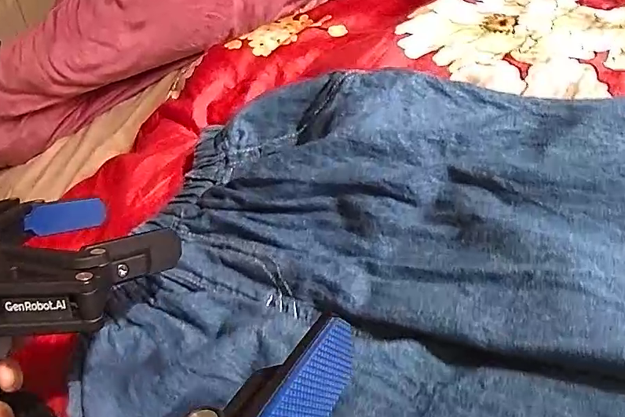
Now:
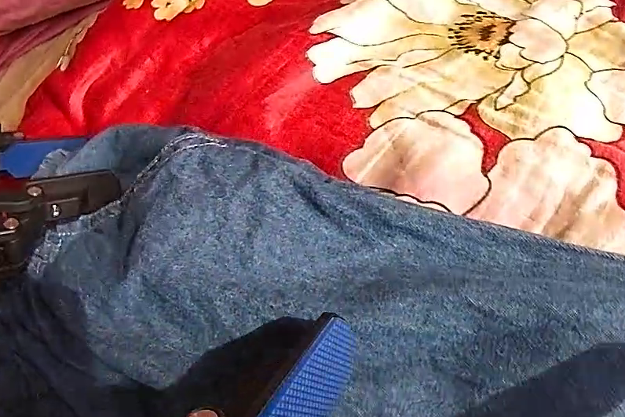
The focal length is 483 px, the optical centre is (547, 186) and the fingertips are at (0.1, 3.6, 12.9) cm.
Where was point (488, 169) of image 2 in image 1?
[524, 77]
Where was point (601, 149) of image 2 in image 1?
[584, 61]
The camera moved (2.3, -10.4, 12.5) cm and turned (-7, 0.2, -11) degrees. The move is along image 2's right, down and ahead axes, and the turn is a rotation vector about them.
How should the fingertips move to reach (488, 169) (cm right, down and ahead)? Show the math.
In image 1: (524, 77)
Lens distortion: small
With the camera's turn undone = (524, 77) rotated by (7, -0.2, 11) degrees = (549, 11)
Parallax in y = 11 - 169 = -158 px
Pixels from centre = 11 - 186 = -175 px
Depth = (focal length * move down - pixels from centre * move ahead) / parallax = (483 * (-10.4) - (-175) * 12.5) / (-158) = (-5023.2 - (-2187.5)) / (-158) = -2835.7 / (-158) = 17.9 cm
Right of the camera = (x - centre x) * depth / focal length = (488 - 547) * 17.9 / 483 = -2.2 cm
Down from the camera = (y - centre y) * depth / focal length = (169 - 186) * 17.9 / 483 = -0.6 cm
From the fingertips = (right, down, depth) - fingertips = (-2.2, -0.6, 17.9) - (0.1, 3.6, 12.9) = (-2.3, -4.2, 5.0) cm
Would closing now pinch that exact spot? no
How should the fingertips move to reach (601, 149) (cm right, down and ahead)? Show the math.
In image 1: (584, 61)
Lens distortion: small
With the camera's turn undone = (584, 61) rotated by (7, -0.2, 11) degrees = (614, 6)
Parallax in y = 6 - 149 = -143 px
Pixels from centre = 6 - 186 = -180 px
Depth = (focal length * move down - pixels from centre * move ahead) / parallax = (483 * (-10.4) - (-180) * 12.5) / (-143) = (-5023.2 - (-2250)) / (-143) = -2773.2 / (-143) = 19.4 cm
Right of the camera = (x - centre x) * depth / focal length = (601 - 547) * 19.4 / 483 = 2.2 cm
Down from the camera = (y - centre y) * depth / focal length = (149 - 186) * 19.4 / 483 = -1.5 cm
From the fingertips = (right, down, depth) - fingertips = (2.2, -1.5, 19.4) - (0.1, 3.6, 12.9) = (2.1, -5.1, 6.5) cm
Would closing now pinch that exact spot? no
